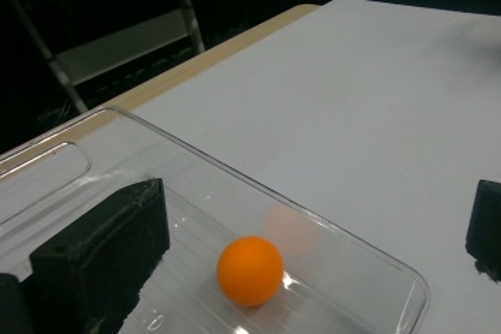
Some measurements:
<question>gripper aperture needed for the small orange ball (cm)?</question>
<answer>3.8</answer>
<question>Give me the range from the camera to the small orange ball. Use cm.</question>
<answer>17.3</answer>
